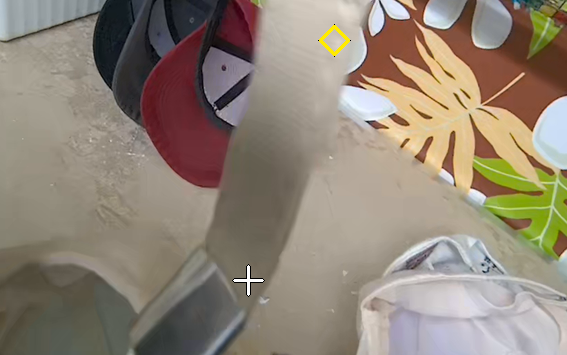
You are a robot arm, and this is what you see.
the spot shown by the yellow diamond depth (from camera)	68mm
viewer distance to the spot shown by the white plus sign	81mm
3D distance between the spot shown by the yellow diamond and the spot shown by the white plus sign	39mm
